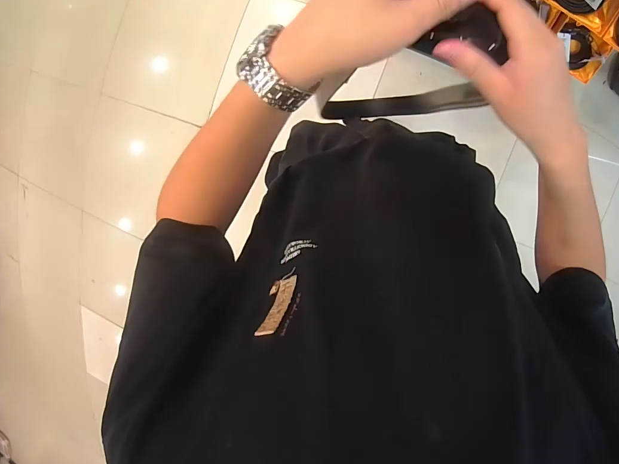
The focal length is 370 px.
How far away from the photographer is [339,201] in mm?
331

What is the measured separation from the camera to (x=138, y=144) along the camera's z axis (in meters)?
1.61

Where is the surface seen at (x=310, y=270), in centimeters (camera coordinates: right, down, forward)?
(0.1, 2.8, 26.6)

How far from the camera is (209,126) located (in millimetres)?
265

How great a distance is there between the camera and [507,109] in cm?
21.1

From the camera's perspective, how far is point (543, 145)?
22.4cm

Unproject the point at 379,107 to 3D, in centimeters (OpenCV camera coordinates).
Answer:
(11.5, -21.0, 59.0)

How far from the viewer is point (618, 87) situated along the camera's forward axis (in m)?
1.06

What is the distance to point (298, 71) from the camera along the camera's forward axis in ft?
0.68

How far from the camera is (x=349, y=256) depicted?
0.884 ft

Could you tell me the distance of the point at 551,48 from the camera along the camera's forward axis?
0.17 meters
